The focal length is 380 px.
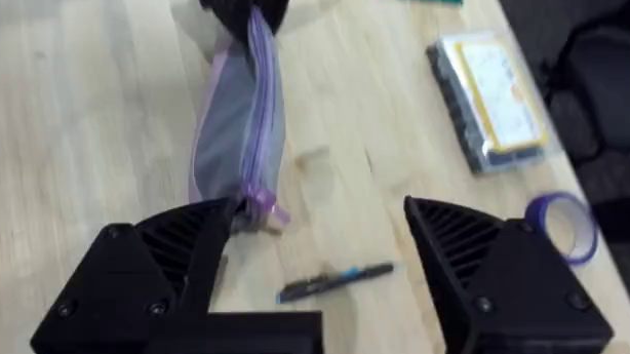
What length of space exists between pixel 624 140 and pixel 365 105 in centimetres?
132.6

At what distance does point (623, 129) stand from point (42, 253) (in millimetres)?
1657

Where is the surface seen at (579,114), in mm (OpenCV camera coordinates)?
(1306, -310, 1840)

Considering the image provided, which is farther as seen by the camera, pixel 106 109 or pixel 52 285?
pixel 106 109

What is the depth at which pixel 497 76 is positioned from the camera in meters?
0.497

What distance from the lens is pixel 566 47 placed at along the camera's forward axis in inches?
53.94

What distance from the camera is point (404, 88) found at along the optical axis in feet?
1.615

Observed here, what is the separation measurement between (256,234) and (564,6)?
2.395 meters

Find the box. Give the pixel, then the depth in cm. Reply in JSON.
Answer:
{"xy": [486, 94], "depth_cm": 48.2}

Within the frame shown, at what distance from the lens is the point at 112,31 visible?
398 mm

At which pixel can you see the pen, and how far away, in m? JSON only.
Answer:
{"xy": [333, 282], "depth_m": 0.388}

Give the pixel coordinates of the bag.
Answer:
[241,146]

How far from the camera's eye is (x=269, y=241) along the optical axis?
386 mm

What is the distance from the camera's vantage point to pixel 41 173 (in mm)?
343

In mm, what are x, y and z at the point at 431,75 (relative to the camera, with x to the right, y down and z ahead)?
(160, -140, 512)

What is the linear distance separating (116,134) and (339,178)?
23.5 cm

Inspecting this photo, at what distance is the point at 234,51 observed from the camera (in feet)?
1.258

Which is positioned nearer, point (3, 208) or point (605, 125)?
point (3, 208)

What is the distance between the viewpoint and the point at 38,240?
329mm

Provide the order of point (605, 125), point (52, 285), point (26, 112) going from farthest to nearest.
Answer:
1. point (605, 125)
2. point (26, 112)
3. point (52, 285)
